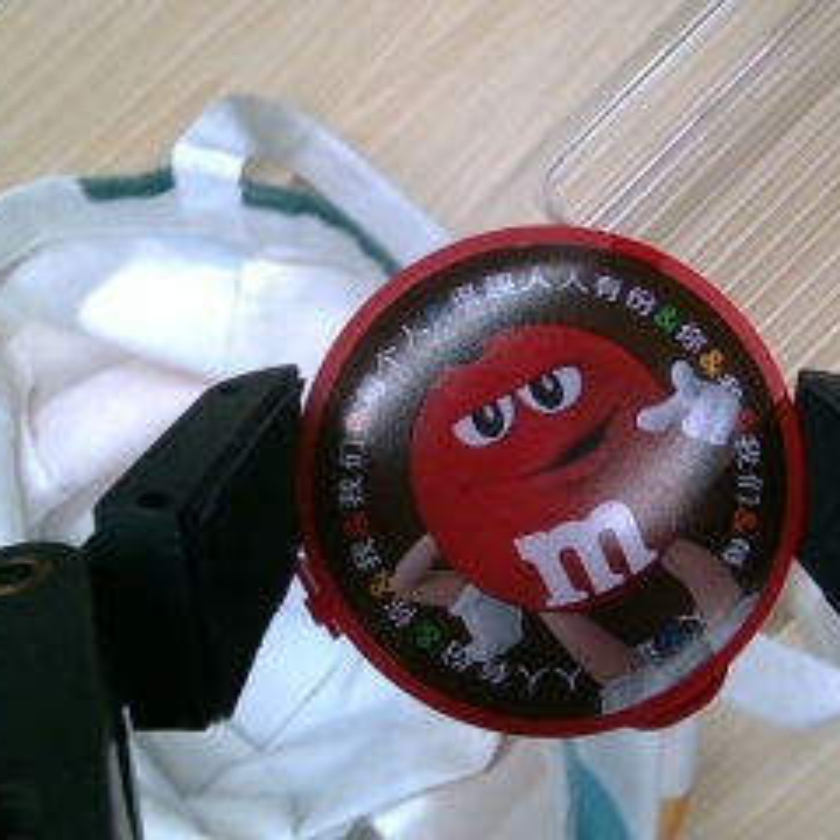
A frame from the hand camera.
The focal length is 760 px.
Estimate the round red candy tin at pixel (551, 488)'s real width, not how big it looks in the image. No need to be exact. 6 cm
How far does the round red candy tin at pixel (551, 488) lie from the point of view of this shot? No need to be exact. 9 cm
